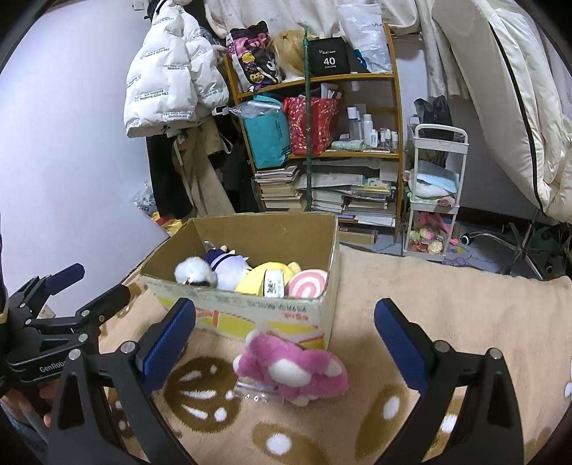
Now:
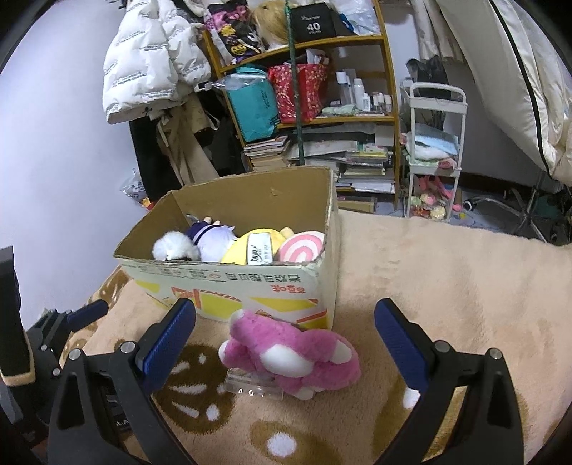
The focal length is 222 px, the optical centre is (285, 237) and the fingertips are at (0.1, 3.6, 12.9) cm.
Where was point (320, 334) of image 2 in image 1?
[318, 353]
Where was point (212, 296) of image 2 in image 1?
[230, 317]
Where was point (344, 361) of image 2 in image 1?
[335, 375]
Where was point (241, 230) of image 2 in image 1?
[254, 261]
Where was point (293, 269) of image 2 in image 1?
[301, 303]
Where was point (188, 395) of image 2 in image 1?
[198, 399]
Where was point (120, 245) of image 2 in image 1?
[145, 264]
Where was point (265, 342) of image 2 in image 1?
[273, 357]
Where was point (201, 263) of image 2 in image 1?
[225, 290]
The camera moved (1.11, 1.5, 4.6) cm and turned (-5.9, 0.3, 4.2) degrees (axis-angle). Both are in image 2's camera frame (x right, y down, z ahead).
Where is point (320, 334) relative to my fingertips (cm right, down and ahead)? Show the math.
In image 1: (318, 353)
Lens distortion: too large to triangulate
Estimated depth ≈ 15.5 cm
Right of the camera ≈ 2.7 cm
Down from the camera ≈ 7.4 cm
From the fingertips = (right, down, depth) − fingertips = (2.7, 7.4, 15.5) − (0.1, 3.6, 12.9) = (2.6, 3.8, 2.6) cm
Between the fingers? no
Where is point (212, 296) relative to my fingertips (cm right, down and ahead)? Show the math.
In image 1: (230, 317)
Lens distortion: small
Without the rotation = (230, 317) rotated by (5.9, -0.3, -4.2) degrees = (236, 296)
Parallax in x = 236 − 212 = 24 px
Pixels from centre = 236 − 285 = -49 px
Depth = (focal length × move right − pixels from centre × move ahead) ÷ parallax = (222 × 1.11 − (-49) × 4.6) ÷ 24 = (246.42 − (-225.4)) ÷ 24 = 471.82 ÷ 24 = 19.7 cm
Right of the camera ≈ -6.8 cm
Down from the camera ≈ 5.6 cm
From the fingertips = (right, down, depth) − fingertips = (-6.8, 5.6, 19.7) − (0.1, 3.6, 12.9) = (-6.9, 2.0, 6.8) cm
Between the fingers? no
